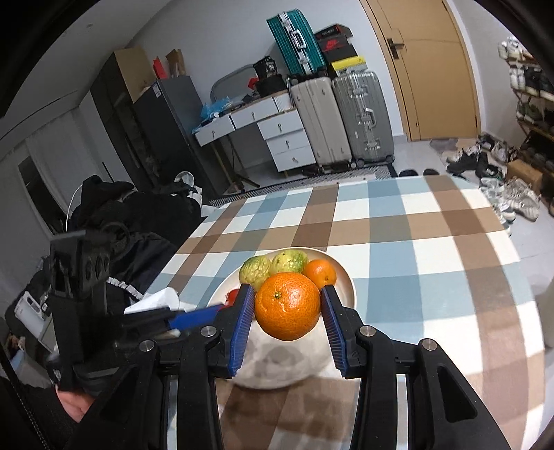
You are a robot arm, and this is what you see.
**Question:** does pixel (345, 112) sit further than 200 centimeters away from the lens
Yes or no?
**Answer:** no

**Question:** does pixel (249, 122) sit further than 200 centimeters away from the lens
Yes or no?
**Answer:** no

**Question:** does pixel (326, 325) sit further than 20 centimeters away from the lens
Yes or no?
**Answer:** no

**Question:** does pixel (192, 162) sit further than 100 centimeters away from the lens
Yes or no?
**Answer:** yes

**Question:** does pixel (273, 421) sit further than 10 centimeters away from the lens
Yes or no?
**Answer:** yes

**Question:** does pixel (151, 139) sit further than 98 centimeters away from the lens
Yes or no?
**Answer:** yes

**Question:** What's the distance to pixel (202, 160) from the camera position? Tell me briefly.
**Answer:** The picture puts pixel (202, 160) at a depth of 187 centimeters.

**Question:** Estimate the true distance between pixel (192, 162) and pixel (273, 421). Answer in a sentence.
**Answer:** The segment joining pixel (192, 162) and pixel (273, 421) has a length of 214 centimeters.

